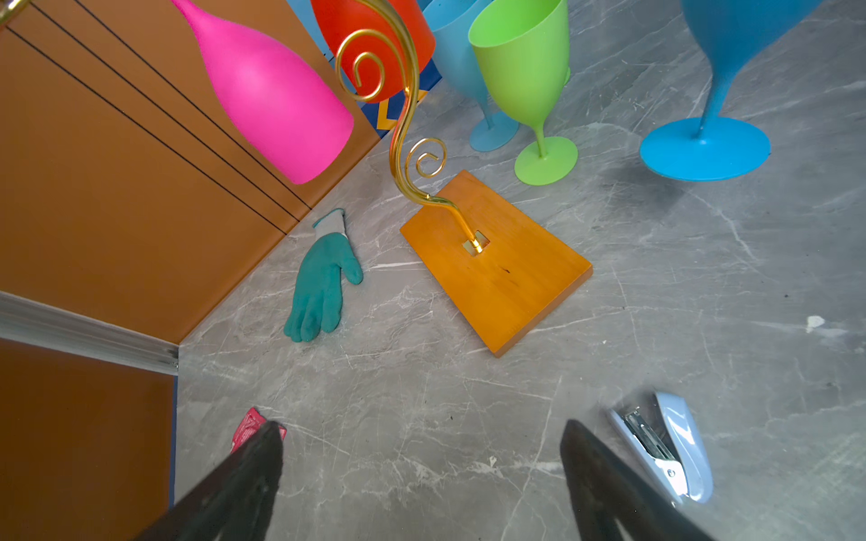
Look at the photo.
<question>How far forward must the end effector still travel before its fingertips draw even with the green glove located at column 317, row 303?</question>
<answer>That'd be 30.9 cm.</answer>
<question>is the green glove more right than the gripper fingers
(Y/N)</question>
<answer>N</answer>
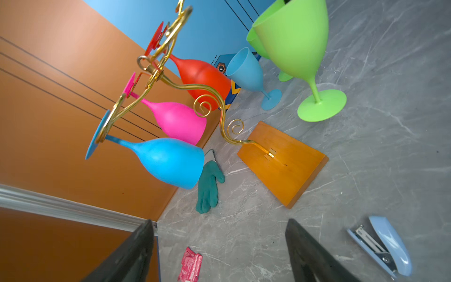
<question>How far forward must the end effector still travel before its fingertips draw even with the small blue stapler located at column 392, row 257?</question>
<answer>That'd be 4.4 cm.</answer>
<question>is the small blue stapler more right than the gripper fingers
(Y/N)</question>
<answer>Y</answer>
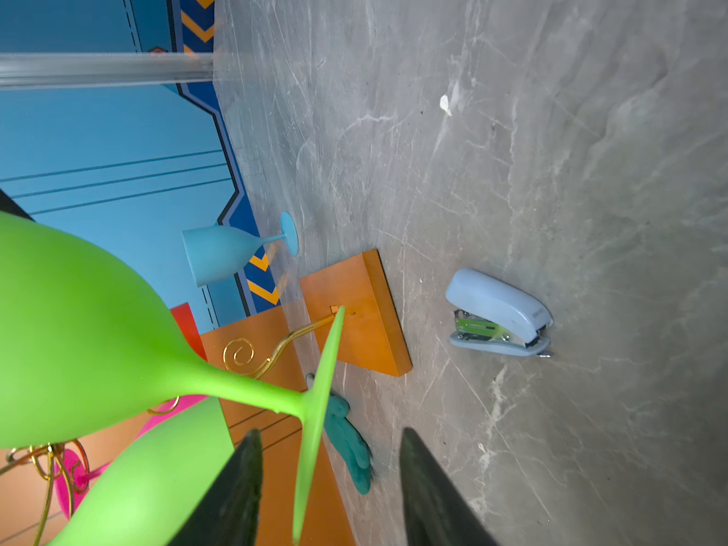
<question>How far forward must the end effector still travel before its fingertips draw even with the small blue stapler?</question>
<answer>That'd be 8.5 cm.</answer>
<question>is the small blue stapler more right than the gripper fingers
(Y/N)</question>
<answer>Y</answer>
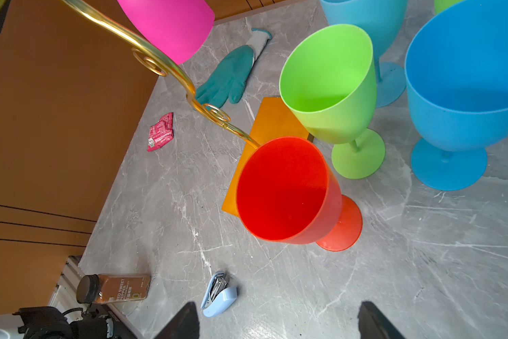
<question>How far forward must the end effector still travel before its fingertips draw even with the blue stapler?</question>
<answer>That'd be 17.3 cm.</answer>
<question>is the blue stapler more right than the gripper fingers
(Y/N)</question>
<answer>N</answer>
